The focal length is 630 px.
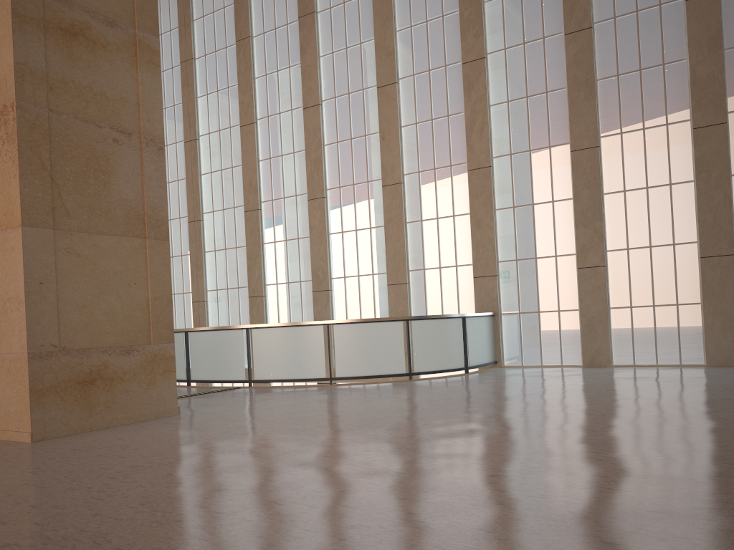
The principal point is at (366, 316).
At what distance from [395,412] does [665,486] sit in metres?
6.13

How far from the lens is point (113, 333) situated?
1168 cm

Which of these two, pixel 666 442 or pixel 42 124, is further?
pixel 42 124

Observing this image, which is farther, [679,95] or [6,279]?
[679,95]

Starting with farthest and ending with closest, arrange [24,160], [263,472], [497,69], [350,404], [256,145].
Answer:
1. [256,145]
2. [497,69]
3. [350,404]
4. [24,160]
5. [263,472]

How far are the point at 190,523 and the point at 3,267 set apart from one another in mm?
7326

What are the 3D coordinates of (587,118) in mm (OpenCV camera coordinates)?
(6483, -5830, 18657)

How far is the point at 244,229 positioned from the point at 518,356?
41.2 ft

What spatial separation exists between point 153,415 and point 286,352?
5637 mm

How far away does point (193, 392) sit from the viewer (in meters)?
17.2

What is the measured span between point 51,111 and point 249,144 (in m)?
15.3

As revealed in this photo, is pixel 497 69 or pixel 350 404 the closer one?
pixel 350 404

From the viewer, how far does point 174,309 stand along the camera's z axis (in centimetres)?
2851

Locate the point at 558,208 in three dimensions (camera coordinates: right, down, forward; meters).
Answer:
(5.84, -3.31, 19.31)

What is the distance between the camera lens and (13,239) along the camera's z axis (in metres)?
10.4

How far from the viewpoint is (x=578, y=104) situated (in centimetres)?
1879

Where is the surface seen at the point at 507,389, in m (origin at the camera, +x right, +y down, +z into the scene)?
(3.11, 1.63, 14.08)

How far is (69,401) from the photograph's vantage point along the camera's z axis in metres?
10.9

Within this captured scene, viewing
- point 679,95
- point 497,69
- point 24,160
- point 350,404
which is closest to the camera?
point 24,160

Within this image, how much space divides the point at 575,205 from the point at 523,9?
644 centimetres

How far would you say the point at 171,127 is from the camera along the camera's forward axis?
93.1 ft

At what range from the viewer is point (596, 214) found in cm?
1856

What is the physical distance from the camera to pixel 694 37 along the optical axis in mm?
17135
